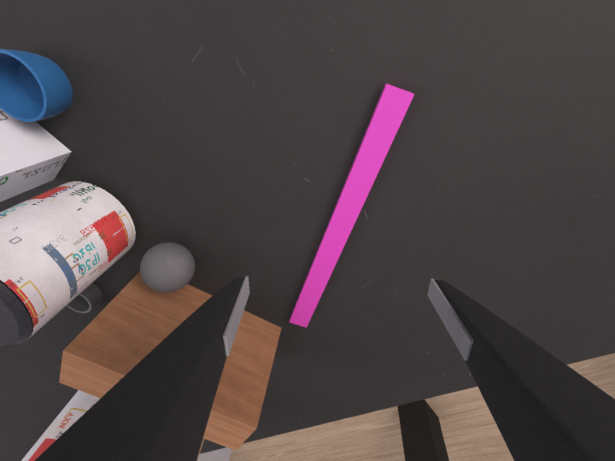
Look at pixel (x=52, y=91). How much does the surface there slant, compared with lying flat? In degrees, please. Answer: 88 degrees
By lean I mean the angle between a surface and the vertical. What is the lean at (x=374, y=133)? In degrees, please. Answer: 90 degrees
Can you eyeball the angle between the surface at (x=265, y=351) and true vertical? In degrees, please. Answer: 0 degrees
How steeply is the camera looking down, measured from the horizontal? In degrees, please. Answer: 59 degrees
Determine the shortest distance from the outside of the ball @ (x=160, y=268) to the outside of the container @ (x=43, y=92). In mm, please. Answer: 113 millimeters
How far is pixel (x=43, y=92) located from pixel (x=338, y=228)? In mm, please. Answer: 215 millimeters
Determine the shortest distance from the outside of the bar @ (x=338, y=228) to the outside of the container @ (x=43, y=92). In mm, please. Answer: 203 millimeters
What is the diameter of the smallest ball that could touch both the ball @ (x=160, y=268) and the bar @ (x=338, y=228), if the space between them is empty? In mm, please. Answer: 96 millimeters
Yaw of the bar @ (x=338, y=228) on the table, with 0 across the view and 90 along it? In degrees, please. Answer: 73 degrees
